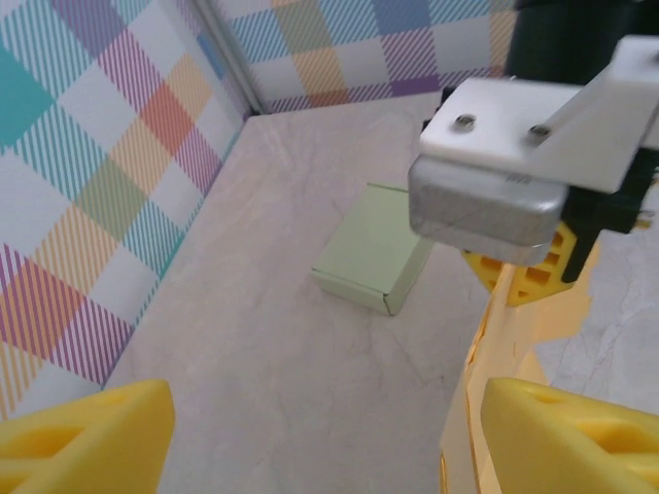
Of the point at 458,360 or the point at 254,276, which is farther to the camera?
the point at 254,276

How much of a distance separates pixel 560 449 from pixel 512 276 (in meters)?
0.138

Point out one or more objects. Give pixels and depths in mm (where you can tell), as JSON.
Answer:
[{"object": "flat yellow paper box", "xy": [515, 334]}, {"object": "counter", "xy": [268, 360], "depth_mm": 472}, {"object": "green carton", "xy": [373, 247], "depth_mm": 469}]

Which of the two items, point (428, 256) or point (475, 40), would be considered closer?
point (428, 256)

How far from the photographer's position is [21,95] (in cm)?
45.7

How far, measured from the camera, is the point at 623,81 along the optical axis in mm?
85

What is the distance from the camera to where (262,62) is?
2.615 ft

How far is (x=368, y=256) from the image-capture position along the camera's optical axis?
0.464 meters

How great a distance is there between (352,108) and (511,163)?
661mm

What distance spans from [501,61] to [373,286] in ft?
1.639

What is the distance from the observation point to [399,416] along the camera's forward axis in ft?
1.274

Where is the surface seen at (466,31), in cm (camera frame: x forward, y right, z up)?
(65.5, 23.4, 35.5)

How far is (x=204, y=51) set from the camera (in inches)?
29.20

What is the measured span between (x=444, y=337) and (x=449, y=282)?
67 mm

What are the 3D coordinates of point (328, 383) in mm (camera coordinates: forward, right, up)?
(431, 6, -144)

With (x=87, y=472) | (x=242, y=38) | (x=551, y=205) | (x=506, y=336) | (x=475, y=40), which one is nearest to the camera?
(x=87, y=472)

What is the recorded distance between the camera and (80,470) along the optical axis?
6.1cm

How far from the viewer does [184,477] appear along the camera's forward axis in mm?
421
